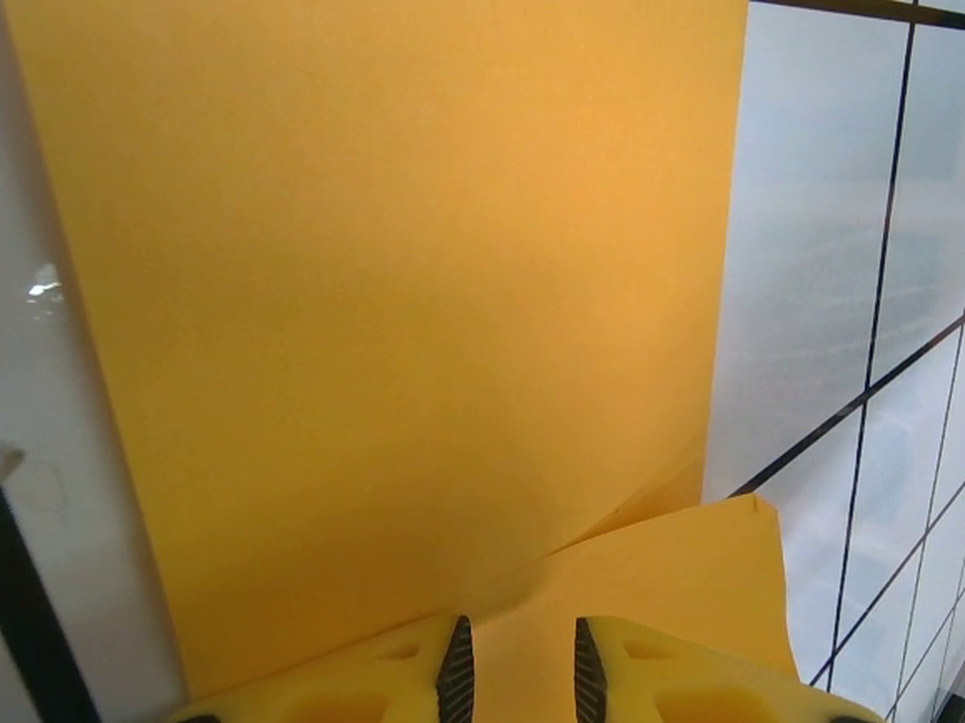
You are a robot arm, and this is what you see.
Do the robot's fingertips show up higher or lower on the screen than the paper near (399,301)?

The robot's fingertips are lower in the picture.

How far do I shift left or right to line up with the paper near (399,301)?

About 14 mm left, I think.

